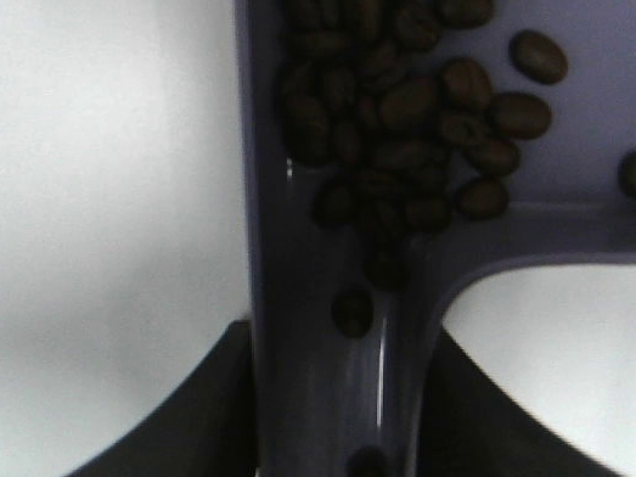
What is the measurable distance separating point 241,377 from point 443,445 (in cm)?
3.3

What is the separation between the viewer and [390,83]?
0.116 metres

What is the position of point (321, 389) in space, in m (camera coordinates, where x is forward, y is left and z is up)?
(0.136, -0.001, -0.034)

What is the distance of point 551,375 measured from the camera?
0.146 metres

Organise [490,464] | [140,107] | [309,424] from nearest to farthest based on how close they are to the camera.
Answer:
[490,464], [140,107], [309,424]

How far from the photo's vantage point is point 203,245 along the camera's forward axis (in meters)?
0.126

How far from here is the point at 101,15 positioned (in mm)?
108

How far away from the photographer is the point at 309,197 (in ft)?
0.405

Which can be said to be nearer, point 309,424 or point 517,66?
point 517,66

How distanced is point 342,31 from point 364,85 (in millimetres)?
11

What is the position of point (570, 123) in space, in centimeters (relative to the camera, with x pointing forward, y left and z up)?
(12.2, -5.2, 2.4)

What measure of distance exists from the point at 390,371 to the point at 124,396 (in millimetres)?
59

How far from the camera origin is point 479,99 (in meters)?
0.116

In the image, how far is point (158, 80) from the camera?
113 mm

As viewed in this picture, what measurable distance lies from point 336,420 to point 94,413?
5.4cm

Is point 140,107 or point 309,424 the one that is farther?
point 309,424

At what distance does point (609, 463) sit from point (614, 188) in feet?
0.253

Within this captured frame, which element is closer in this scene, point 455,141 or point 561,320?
point 455,141

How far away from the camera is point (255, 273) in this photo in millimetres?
127

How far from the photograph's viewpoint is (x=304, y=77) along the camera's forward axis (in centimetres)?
11.5

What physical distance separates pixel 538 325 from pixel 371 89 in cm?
6.9

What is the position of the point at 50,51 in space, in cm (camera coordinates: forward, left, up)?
(11.0, 4.9, 3.4)

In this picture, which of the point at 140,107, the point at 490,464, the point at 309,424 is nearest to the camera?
the point at 490,464
